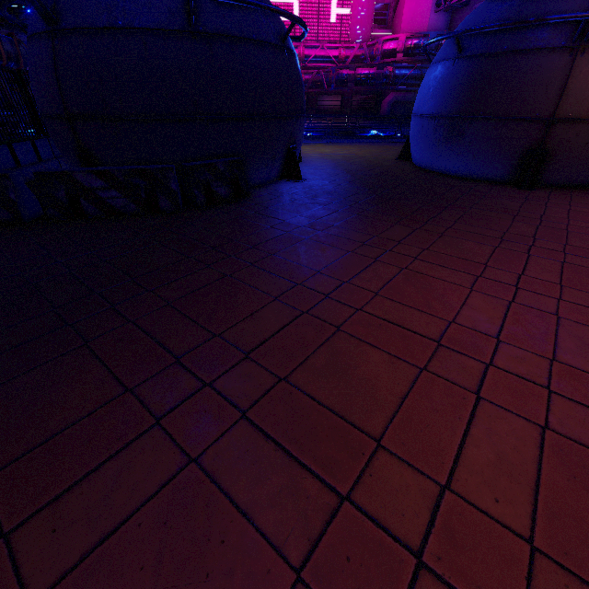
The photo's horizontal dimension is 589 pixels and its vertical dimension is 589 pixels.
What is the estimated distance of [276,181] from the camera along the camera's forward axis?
8.98 metres

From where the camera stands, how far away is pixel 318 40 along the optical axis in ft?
120

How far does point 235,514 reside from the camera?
1.67 meters

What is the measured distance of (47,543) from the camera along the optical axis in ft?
5.12

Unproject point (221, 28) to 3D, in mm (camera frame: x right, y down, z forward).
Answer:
(-1563, -5674, 6293)

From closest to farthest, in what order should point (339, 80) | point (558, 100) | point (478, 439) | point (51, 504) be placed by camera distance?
point (51, 504) → point (478, 439) → point (558, 100) → point (339, 80)

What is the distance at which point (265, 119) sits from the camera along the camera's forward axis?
7.41 m

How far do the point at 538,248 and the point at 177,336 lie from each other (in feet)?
18.7

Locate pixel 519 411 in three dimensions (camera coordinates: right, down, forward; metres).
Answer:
(1.72, 0.90, 2.26)

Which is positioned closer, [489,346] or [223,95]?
[489,346]

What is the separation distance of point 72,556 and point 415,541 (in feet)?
5.89

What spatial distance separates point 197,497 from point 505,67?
1138 centimetres

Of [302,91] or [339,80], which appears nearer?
[302,91]

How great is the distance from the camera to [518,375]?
2.56 meters

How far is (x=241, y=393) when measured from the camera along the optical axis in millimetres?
2381

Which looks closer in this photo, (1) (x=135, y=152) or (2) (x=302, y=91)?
(1) (x=135, y=152)

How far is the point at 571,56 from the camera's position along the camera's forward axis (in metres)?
7.19

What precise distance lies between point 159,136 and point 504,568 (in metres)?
8.21

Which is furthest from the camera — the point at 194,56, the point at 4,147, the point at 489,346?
the point at 4,147

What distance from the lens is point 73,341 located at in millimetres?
2879

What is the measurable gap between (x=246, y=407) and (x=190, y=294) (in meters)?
1.85

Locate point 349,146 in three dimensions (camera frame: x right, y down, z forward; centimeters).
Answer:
(313, -844, 1683)

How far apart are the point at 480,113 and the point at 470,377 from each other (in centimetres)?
925
